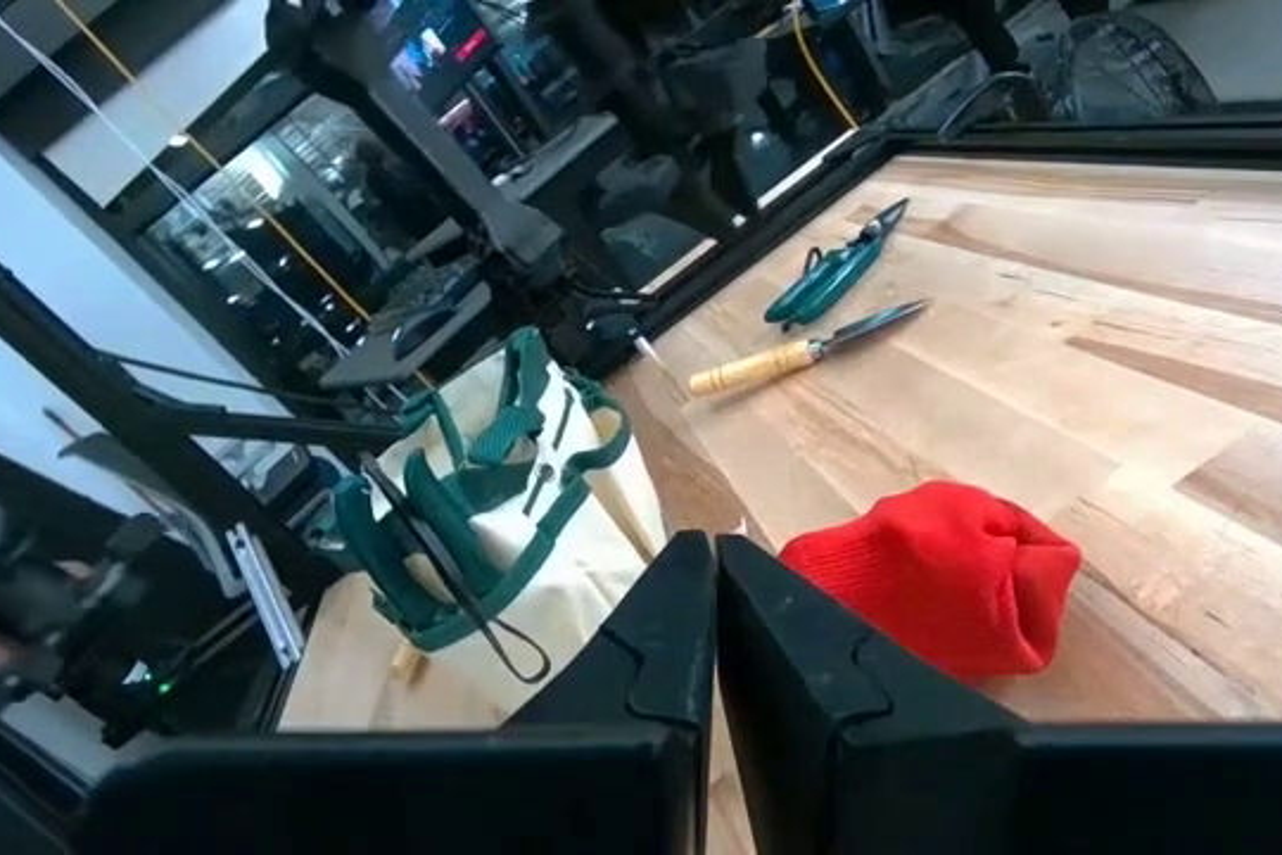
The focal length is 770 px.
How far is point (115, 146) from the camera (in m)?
3.28
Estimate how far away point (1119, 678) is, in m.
0.24
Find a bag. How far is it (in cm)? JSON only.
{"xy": [516, 478], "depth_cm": 32.9}
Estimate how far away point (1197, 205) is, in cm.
40.4
